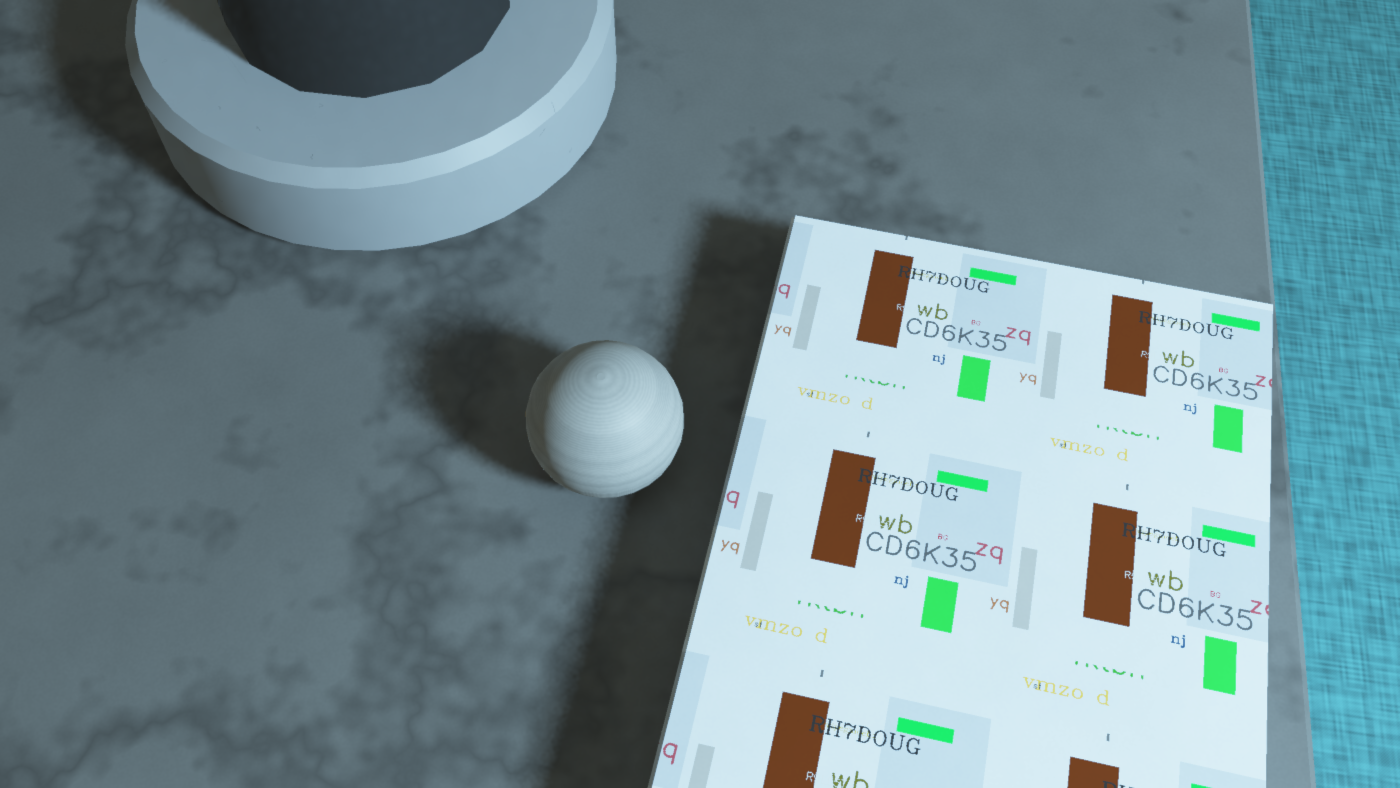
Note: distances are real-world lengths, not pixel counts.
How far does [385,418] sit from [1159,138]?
0.249 metres

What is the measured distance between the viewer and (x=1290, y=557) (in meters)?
0.352

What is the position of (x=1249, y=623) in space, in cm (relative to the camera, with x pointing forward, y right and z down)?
(31.8, 12.7, 5.3)

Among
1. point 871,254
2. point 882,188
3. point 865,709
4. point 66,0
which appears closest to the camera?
point 865,709

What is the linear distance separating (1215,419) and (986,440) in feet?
0.193

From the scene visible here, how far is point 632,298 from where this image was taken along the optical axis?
0.393m

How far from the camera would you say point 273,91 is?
15.22 inches

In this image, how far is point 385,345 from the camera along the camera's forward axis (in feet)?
1.259

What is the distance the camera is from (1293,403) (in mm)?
1216

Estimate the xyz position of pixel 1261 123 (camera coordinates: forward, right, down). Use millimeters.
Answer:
(1391, 566, -273)

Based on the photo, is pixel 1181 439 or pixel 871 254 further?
pixel 871 254

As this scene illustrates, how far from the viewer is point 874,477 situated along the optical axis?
338 millimetres

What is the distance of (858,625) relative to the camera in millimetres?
317

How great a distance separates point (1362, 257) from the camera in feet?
4.273

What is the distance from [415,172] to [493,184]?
24mm

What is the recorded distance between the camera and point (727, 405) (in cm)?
37.5

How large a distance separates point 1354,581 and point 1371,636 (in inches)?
1.88

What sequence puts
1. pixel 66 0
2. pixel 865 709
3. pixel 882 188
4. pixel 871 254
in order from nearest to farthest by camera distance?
pixel 865 709
pixel 871 254
pixel 882 188
pixel 66 0

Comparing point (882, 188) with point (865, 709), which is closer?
point (865, 709)

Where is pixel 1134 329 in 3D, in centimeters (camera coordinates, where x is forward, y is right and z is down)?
(36.2, 11.4, -1.7)

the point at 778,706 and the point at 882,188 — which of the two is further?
the point at 882,188

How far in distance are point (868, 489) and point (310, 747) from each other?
0.146 m
